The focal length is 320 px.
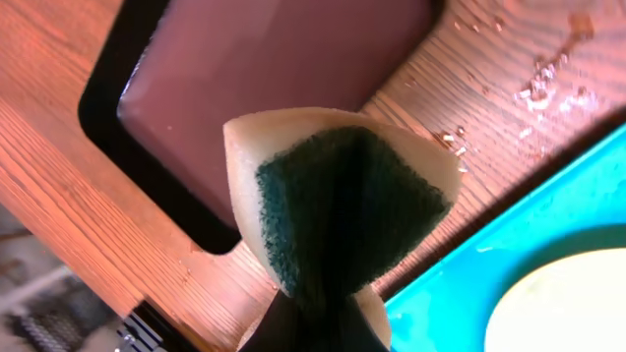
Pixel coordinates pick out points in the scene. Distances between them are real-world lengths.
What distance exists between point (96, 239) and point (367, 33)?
38.1 cm

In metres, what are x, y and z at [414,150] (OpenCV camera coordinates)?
(0.025, -0.006, 0.079)

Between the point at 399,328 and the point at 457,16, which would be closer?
the point at 457,16

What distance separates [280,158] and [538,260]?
0.827 ft

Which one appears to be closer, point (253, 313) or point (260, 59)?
point (260, 59)

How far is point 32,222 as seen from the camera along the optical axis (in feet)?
1.33

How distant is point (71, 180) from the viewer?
366mm

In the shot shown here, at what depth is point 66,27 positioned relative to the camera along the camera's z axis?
0.31 metres

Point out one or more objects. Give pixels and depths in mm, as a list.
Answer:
- turquoise tray (549, 225): 227 mm

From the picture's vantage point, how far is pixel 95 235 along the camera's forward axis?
380 millimetres

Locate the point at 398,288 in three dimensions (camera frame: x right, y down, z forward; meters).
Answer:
(0.075, 0.099, 0.280)

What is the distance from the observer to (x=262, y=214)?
0.07 m

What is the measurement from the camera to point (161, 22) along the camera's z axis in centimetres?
27.0

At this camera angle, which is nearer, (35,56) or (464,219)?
(464,219)

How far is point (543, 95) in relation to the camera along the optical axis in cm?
20.8

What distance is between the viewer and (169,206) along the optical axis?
28.7cm

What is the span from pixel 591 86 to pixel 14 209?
0.61 metres
